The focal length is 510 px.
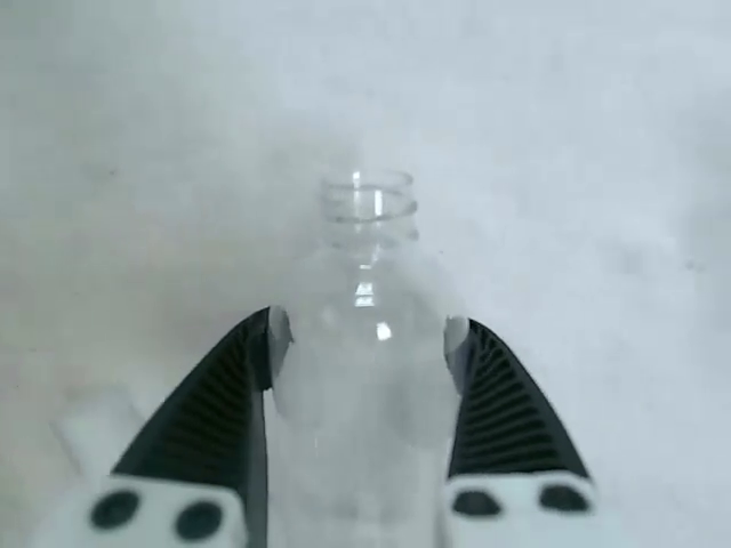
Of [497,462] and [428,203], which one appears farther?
[428,203]

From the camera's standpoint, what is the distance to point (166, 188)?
0.413ft

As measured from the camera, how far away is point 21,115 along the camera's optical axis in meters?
0.12

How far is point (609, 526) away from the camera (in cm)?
7.1

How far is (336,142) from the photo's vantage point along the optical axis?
121 millimetres

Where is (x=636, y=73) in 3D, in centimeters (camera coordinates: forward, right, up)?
(11.4, 5.8, 4.4)

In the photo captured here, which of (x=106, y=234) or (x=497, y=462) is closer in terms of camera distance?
(x=497, y=462)

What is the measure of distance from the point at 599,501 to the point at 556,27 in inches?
3.70

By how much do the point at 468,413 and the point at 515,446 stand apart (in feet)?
0.04

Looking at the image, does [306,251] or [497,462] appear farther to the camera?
[306,251]

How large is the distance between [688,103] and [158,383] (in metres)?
0.15

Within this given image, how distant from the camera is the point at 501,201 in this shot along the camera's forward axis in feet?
0.41

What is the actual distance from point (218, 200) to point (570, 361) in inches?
3.92

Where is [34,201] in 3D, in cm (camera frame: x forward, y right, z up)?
(12.8, -8.4, 1.8)

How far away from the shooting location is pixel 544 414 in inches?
3.82

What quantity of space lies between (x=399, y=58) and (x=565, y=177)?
0.155 feet

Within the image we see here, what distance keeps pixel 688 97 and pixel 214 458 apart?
0.12 metres

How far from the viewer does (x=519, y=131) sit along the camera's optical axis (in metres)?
0.12

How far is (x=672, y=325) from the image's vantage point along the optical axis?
0.13m

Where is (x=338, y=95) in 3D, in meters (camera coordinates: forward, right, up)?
(0.117, -0.008, 0.041)

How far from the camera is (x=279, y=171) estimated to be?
0.12m
